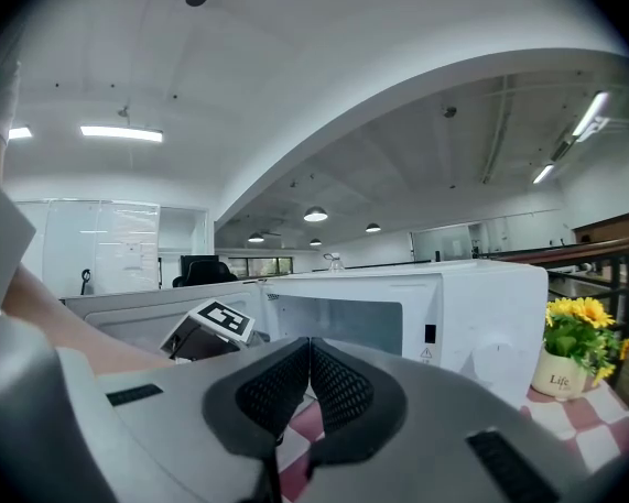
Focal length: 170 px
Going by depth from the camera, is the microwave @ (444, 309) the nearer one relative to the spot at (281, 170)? yes
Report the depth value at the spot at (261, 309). ~344 millimetres
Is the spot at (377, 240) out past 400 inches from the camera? no
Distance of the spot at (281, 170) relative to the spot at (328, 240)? ~4093 millimetres
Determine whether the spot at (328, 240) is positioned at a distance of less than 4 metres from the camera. no
